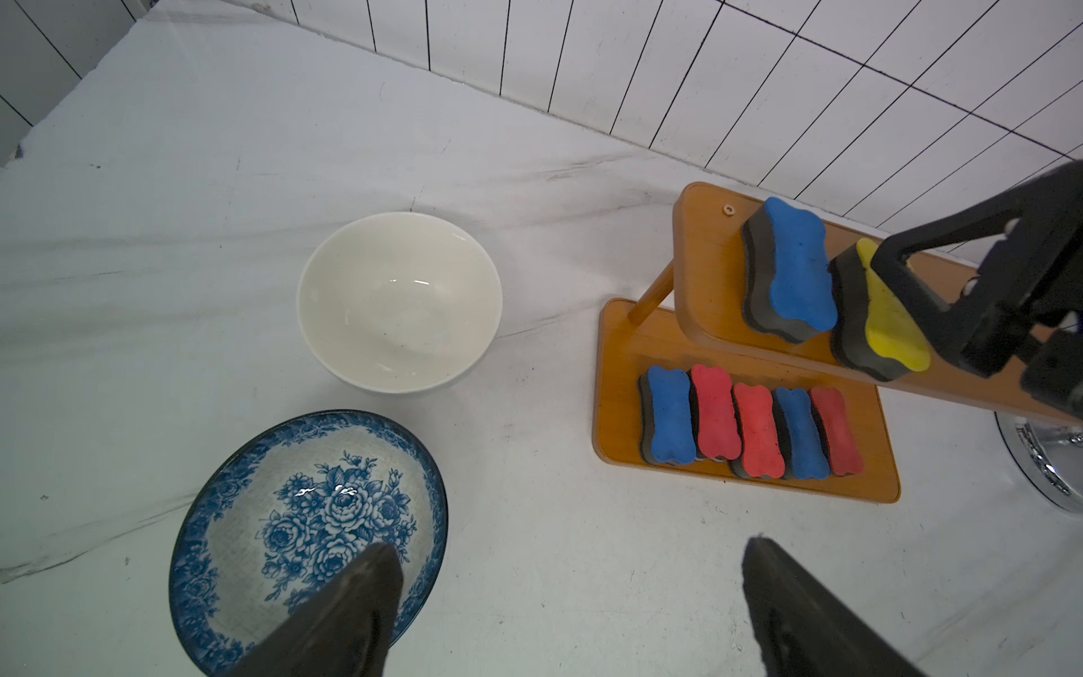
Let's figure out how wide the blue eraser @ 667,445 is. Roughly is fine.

~4 centimetres

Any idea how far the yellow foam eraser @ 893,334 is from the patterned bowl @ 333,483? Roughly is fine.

~31 centimetres

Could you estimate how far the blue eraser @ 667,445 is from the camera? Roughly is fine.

~28 centimetres

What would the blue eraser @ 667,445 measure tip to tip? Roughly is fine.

~7 centimetres

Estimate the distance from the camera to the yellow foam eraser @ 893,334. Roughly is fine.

~17 centimetres

